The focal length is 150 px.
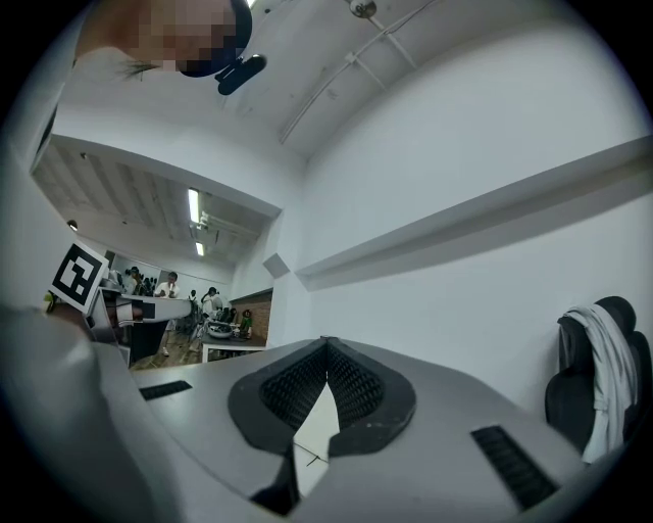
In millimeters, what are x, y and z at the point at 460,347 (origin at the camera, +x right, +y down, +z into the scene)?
(501, 325, 427)

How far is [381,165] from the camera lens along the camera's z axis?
2.614 feet

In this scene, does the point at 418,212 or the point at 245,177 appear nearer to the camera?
the point at 418,212

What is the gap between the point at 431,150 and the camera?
55.2 cm

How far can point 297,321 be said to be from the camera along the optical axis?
1201 millimetres

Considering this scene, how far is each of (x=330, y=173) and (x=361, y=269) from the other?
3.064ft

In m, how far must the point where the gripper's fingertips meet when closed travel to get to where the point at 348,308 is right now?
0.874

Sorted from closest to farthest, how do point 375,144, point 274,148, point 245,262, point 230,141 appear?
1. point 375,144
2. point 230,141
3. point 274,148
4. point 245,262

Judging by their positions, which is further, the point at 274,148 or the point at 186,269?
the point at 186,269

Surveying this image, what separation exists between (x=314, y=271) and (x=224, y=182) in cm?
116.3

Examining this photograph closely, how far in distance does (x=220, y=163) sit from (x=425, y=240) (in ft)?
5.861

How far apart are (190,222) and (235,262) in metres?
2.813

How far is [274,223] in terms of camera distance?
1.599 metres

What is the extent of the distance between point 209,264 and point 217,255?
1.469 ft

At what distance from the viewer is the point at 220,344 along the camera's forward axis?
4.149ft

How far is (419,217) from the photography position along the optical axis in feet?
1.806

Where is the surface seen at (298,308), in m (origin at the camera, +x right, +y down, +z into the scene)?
(-0.242, 0.396, 1.241)

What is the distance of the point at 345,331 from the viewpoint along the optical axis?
902 mm

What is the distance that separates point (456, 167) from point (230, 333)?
2.324m

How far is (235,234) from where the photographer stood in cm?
327.4

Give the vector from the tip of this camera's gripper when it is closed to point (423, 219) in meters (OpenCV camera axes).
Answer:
(0.391, -0.222, 0.439)

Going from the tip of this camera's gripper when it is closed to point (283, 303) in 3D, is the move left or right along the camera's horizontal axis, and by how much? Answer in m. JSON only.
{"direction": "left", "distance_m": 0.370}

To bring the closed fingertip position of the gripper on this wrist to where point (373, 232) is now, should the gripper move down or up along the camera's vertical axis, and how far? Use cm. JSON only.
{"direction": "up", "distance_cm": 19.4}

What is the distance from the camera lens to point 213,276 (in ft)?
16.624

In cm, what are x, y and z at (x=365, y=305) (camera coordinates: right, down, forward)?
(21.6, 25.1, 83.8)

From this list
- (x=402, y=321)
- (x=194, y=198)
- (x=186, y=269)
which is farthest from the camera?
(x=186, y=269)
